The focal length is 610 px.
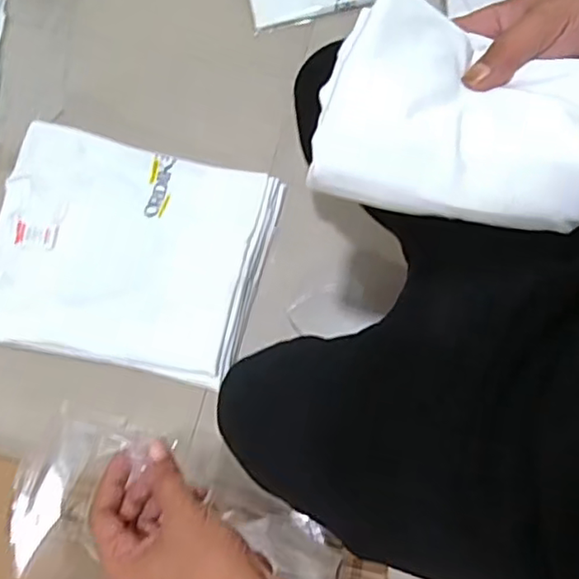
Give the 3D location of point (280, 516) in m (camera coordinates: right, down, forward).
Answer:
(-0.006, 0.268, 0.768)

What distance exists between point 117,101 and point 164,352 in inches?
15.12

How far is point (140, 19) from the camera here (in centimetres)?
92.0

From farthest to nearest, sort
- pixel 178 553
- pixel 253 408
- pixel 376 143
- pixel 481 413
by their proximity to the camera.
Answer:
pixel 253 408
pixel 481 413
pixel 178 553
pixel 376 143

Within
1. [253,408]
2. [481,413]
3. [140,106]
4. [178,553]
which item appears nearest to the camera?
[178,553]

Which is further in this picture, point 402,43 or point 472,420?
point 472,420

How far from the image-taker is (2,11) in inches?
36.00

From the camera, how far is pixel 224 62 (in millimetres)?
910

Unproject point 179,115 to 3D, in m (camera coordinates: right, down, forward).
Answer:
(-0.160, -0.264, 0.913)

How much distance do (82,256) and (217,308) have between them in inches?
7.14

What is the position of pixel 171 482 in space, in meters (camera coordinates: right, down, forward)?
(-0.082, 0.136, 0.466)

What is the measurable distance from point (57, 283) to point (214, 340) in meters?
0.206

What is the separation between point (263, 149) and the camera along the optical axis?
0.909 metres

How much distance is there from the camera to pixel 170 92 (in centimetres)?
91.4

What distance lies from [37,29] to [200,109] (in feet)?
0.909

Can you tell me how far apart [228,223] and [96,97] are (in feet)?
0.960

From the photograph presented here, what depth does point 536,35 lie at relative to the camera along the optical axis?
1.189 feet

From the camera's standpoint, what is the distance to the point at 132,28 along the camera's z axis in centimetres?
92.1

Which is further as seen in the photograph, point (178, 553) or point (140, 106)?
point (140, 106)

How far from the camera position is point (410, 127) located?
1.143 ft

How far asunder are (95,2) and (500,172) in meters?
0.813

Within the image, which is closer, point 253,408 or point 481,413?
point 481,413

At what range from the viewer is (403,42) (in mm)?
357
